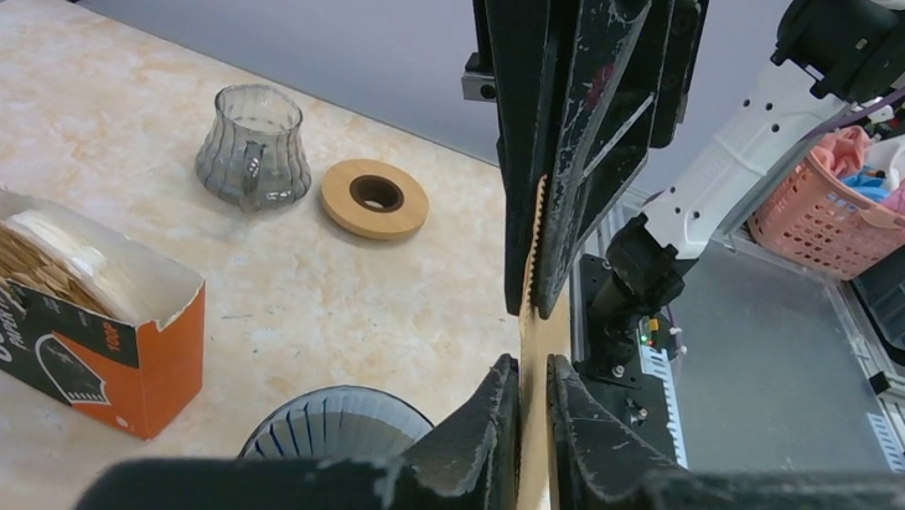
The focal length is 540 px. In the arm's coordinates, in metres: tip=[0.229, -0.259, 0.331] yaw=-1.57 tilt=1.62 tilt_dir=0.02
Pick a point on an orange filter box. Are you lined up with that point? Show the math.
Orange filter box: at (115, 369)
Going straight down, the gripper lands at: (531, 367)
Gap right in the picture ≈ -0.194 m
Gap up in the picture ≈ 0.102 m
Picture right, in the arm's axes = (cos(yaw), sin(yaw)) = (cos(-1.57), sin(-1.57)) = (0.001, -1.000)
Picture up, in the arm's axes = (-sin(yaw), cos(yaw)) = (1.000, 0.001)
Move = gap right * picture right + gap up * picture up = -0.194 * (0.001, -1.000) + 0.102 * (1.000, 0.001) = (0.102, 0.194) m
New position = tip + move = (0.229, -0.259) + (0.102, 0.194) = (0.331, -0.065) m
Length of the move = sqrt(0.102^2 + 0.194^2) = 0.219 m
Lined up (within 0.02 m)? 0.219 >= 0.02, so no
